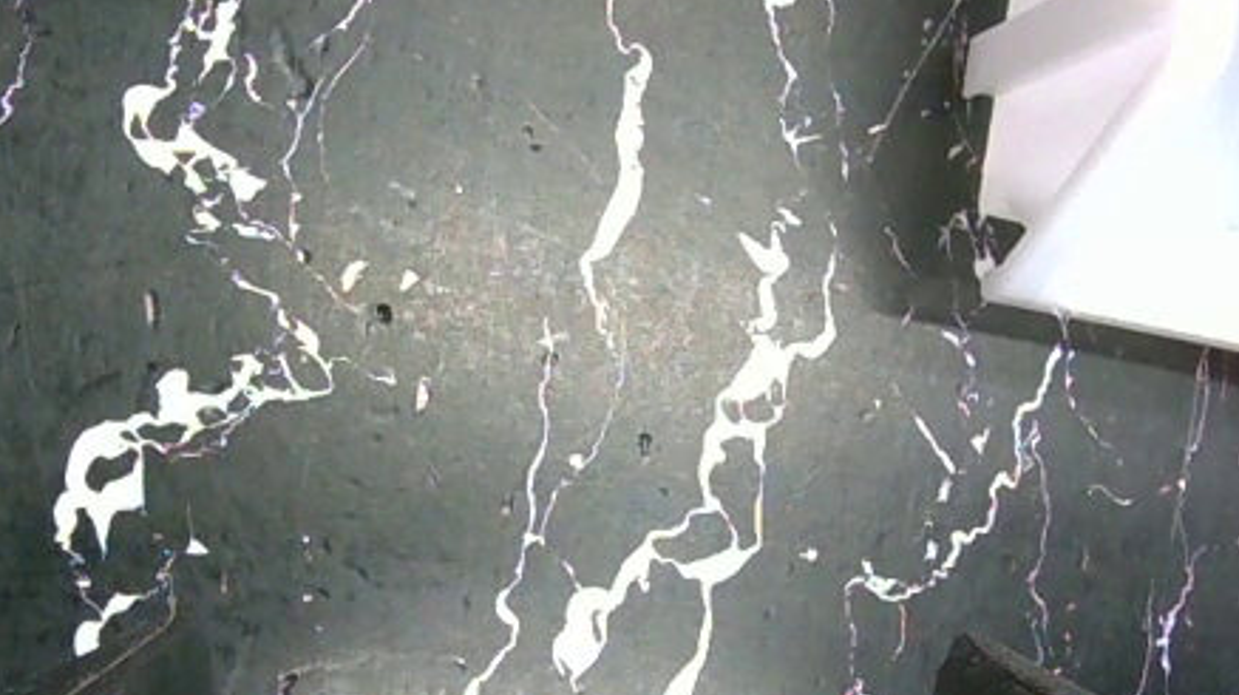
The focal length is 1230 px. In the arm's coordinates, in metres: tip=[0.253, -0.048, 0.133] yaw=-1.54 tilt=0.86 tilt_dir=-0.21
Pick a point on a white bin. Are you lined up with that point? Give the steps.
White bin: pixel (1217, 262)
Going straight down, the gripper lands at: (415, 556)
Error right in the image ≈ 0.163 m
Error up in the image ≈ 0.064 m
Image right, in the arm's axes = (cos(yaw), sin(yaw)) = (cos(-1.54), sin(-1.54)) = (0.031, -1.000)
Image up, in the arm's axes = (-sin(yaw), cos(yaw)) = (1.000, 0.031)
Move = error right × image right + error up × image up = 0.163 × (0.031, -1.000) + 0.064 × (1.000, 0.031) = (0.069, -0.161) m
Goal = tip + move = (0.253, -0.048) + (0.069, -0.161) = (0.322, -0.209) m
Length of the move = √(0.069² + (-0.161)²) = 0.175 m
Lined up (within 0.02 m)? 0.175 ≥ 0.02, so no
